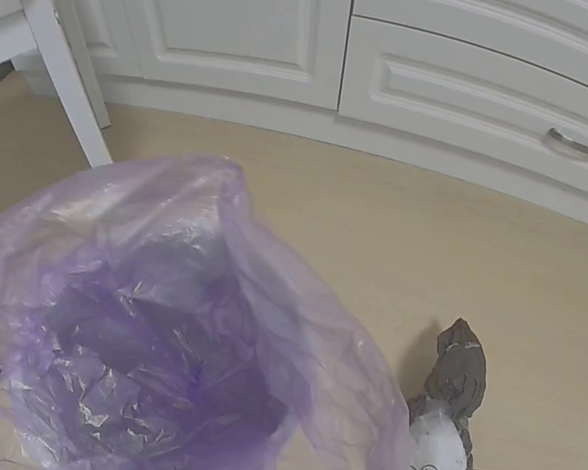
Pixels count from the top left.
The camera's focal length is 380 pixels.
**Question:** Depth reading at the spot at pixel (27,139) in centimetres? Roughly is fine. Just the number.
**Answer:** 76

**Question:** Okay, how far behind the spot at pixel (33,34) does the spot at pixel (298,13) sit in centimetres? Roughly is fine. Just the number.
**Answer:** 26

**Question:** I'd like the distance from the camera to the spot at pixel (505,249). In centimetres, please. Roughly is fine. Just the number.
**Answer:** 62

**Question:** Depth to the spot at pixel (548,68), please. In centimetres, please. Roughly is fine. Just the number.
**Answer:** 48

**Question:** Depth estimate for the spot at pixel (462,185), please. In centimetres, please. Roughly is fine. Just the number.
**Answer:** 70

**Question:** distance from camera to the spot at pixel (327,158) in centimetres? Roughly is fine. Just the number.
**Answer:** 73

